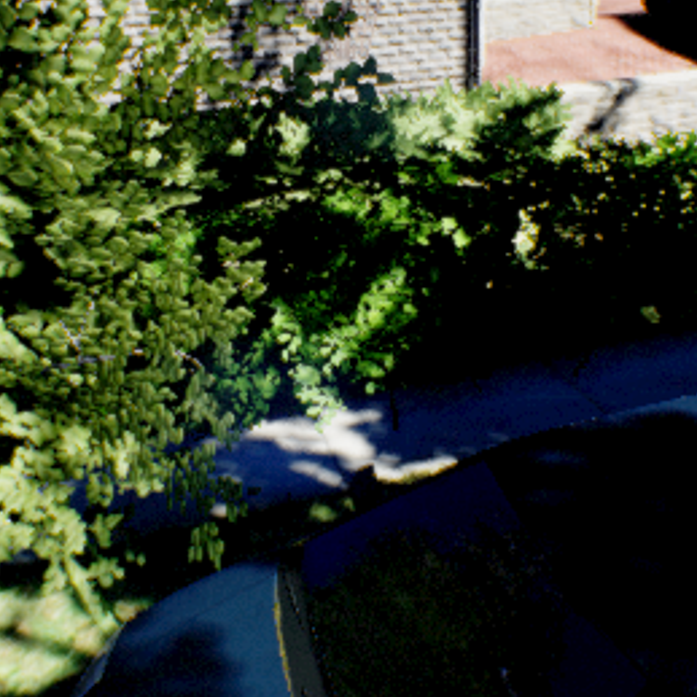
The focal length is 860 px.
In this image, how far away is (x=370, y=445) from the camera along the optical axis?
6.87 metres

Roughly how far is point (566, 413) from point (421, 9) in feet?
17.8

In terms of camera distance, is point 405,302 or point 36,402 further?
point 405,302

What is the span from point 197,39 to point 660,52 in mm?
14042

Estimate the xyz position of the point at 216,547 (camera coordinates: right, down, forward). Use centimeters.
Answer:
(-35, 50, 234)

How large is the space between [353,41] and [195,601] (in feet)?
24.7

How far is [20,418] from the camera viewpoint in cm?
299

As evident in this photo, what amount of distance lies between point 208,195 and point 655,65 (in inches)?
361

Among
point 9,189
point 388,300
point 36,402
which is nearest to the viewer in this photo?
point 9,189

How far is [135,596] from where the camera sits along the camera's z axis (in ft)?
18.2

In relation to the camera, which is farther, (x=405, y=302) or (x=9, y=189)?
(x=405, y=302)

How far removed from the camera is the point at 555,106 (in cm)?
1026

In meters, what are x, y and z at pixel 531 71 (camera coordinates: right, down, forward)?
(3.12, -4.78, 14.27)

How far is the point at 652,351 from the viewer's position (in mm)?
8007

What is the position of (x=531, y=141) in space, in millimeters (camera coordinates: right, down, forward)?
(2165, -2497, 10010)

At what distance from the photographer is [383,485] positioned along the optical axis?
641cm

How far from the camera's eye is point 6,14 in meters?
2.25

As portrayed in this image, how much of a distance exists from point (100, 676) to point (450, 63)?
27.7 ft

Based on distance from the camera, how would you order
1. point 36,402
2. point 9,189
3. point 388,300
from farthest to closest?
point 388,300, point 36,402, point 9,189

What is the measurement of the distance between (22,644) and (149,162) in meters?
2.99

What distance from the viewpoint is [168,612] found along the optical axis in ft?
13.4

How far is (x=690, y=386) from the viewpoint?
24.5 ft
